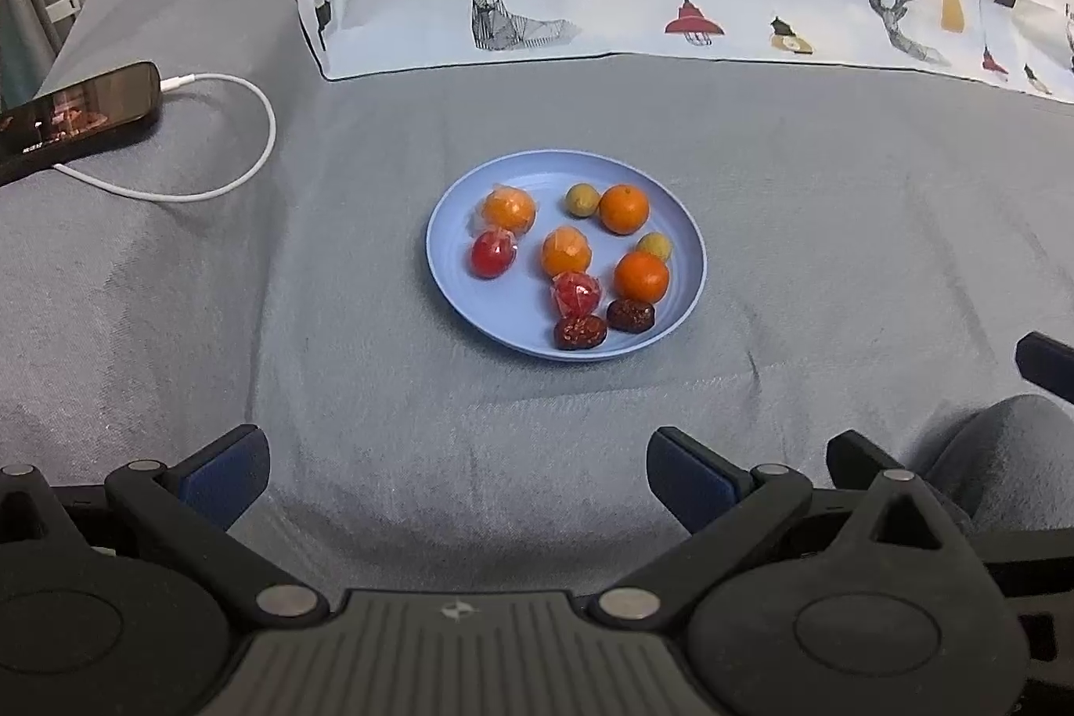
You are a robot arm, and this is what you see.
To reach the red fruit at (x=494, y=250), which vertical direction in the picture must the phone at (x=116, y=109) travel?
=> down
To place the phone at (x=116, y=109) at the horizontal centre of the image, should we move it left or right?
=> right
Estimate the width of the blue plate at (x=511, y=307): is it above 0.4 meters? Reply YES or NO.
=> NO
The phone at (x=116, y=109) is the destination. Which way should the red fruit at (x=494, y=250) be pushed: left or right?
=> left
Consider the blue plate at (x=511, y=307). Is the phone at (x=116, y=109) to its right or its left in the image?
=> left
If someone slid the orange fruit at (x=642, y=278) over to the phone at (x=116, y=109), would it travel up or down in the frame?
=> up
Is the orange fruit at (x=642, y=278) less than 0.02 meters wide? Reply YES or NO.
=> NO
Horizontally in the image, is the orange fruit at (x=642, y=278) on the left or the right of the phone at (x=116, y=109)?
=> right
